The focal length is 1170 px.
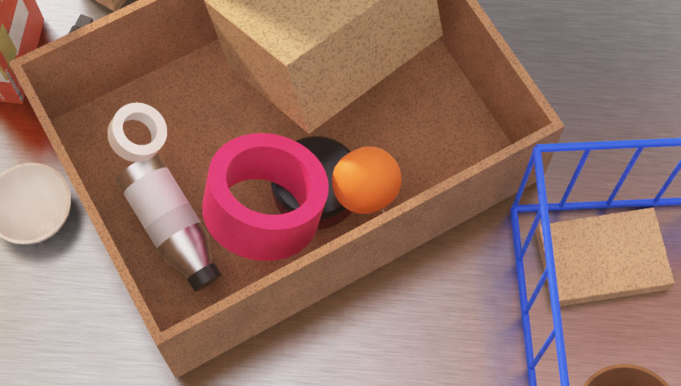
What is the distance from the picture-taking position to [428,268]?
3.632 ft

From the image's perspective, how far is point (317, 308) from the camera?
1.093m

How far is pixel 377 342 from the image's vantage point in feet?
3.546

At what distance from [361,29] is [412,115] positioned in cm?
15.8

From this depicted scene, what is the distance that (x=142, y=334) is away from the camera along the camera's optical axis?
1.084 metres

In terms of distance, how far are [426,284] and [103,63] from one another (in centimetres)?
37.2

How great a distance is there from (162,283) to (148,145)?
13.2 cm

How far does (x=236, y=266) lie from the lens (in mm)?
1105

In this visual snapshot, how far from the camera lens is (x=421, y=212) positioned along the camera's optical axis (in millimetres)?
1026

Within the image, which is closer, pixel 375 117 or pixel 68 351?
pixel 68 351

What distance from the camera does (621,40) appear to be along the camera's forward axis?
3.928 feet

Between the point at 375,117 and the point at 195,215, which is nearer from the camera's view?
the point at 195,215

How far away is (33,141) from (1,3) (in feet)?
0.481

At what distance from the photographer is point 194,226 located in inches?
42.30

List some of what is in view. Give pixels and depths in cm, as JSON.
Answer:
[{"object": "bottle", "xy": [169, 220], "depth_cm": 106.7}]

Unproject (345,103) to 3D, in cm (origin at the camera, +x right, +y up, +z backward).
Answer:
(0.5, 8.2, -107.2)

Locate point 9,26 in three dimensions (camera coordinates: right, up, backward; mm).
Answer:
(-313, 157, -1105)

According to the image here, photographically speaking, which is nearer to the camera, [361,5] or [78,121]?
[361,5]
